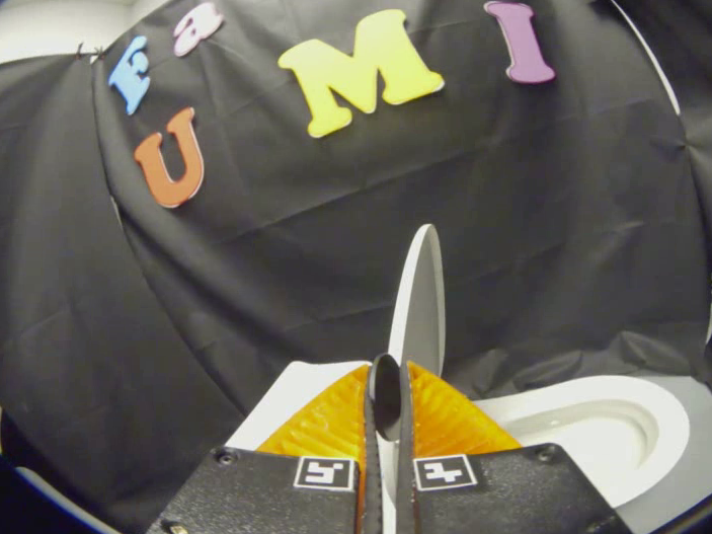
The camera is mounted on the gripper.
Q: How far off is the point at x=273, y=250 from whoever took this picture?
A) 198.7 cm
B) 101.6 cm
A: B
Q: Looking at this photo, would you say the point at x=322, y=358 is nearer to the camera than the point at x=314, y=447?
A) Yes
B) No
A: B
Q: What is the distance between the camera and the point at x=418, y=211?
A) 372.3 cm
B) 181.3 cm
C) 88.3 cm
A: C
